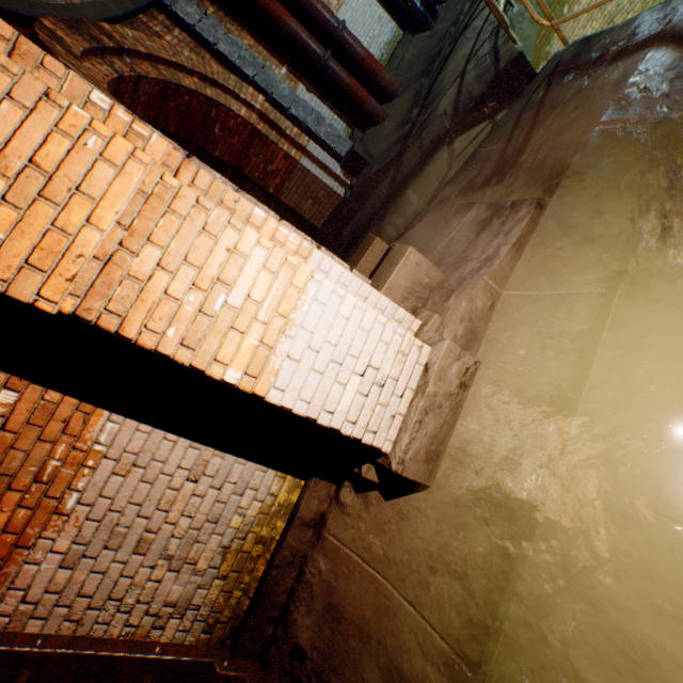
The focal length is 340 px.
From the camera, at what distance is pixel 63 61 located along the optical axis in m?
3.07

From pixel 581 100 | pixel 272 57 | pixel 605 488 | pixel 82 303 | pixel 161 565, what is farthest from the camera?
pixel 272 57

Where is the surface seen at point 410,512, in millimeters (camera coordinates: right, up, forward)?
(507, -1263, 2518)

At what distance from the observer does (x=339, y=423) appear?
88.9 inches

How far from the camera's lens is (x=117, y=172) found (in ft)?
5.35

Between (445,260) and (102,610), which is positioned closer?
(102,610)

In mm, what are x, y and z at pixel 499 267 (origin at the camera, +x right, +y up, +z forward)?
(1283, 600, 2764)

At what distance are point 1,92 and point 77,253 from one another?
646mm

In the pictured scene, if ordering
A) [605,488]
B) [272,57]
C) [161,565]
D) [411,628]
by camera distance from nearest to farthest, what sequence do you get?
[605,488], [411,628], [161,565], [272,57]

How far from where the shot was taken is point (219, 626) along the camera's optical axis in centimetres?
266

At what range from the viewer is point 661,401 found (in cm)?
182

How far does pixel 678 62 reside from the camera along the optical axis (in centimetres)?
255

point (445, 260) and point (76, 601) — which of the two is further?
point (445, 260)

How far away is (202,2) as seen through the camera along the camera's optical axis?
644 centimetres

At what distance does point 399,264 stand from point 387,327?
2.53ft

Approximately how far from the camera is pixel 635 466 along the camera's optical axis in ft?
5.83

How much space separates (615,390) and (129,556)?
130 inches

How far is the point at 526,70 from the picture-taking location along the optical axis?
490cm

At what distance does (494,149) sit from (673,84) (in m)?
1.62

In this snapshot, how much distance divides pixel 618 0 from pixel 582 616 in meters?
10.5

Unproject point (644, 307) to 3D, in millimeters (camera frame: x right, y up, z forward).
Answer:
(1855, 206, 2094)

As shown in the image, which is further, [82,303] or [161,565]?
[161,565]

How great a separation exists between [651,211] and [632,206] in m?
0.14
